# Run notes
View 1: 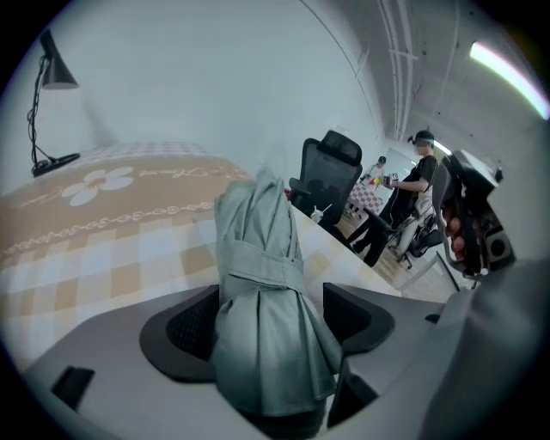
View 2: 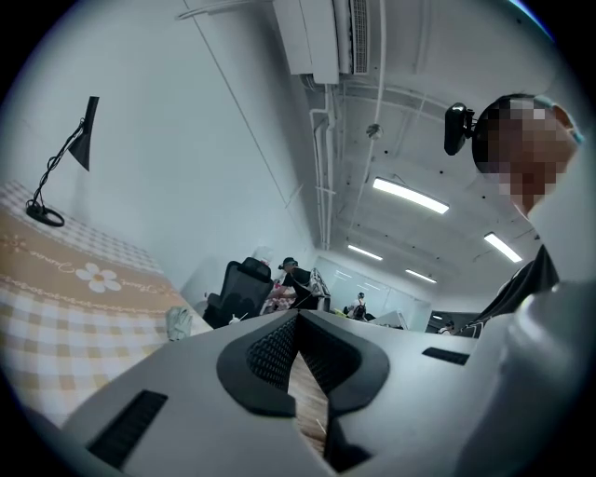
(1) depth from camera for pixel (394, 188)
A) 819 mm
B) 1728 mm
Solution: B) 1728 mm
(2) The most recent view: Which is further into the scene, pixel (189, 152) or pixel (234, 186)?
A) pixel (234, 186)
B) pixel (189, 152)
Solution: A) pixel (234, 186)
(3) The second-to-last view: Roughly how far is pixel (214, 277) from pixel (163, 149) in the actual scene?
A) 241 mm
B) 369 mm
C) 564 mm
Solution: C) 564 mm
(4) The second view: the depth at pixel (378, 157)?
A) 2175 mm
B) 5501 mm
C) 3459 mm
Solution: A) 2175 mm
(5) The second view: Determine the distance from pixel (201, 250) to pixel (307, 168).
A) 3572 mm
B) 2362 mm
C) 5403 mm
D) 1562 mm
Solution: B) 2362 mm
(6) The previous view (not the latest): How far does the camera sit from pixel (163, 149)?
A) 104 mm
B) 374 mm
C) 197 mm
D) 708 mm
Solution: B) 374 mm
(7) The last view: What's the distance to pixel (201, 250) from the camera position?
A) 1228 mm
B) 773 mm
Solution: A) 1228 mm
